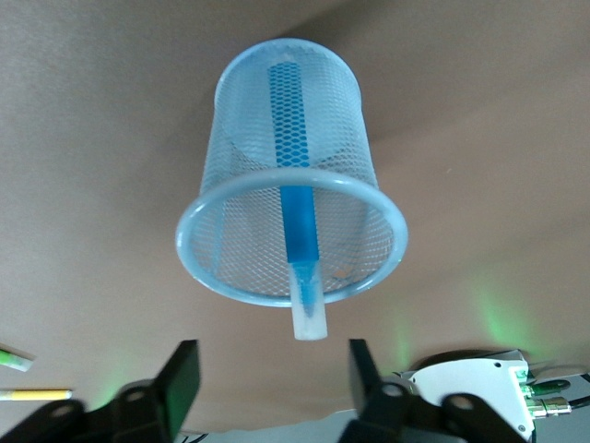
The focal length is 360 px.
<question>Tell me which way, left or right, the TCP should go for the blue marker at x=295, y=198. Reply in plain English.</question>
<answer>From the hand's current position, the blue marker at x=295, y=198 is to the right.</answer>
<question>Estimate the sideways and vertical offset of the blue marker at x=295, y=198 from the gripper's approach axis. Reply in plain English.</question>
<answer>To center the blue marker at x=295, y=198 on the tool axis, the gripper moves 0.4 in right and 2.8 in up.</answer>
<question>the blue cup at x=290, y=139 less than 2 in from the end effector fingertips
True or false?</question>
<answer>False</answer>
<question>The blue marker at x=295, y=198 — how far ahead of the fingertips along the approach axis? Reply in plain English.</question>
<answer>Counting only the direction the gripper points, the blue marker at x=295, y=198 is ahead of the jaw tips by 0.3 in.</answer>
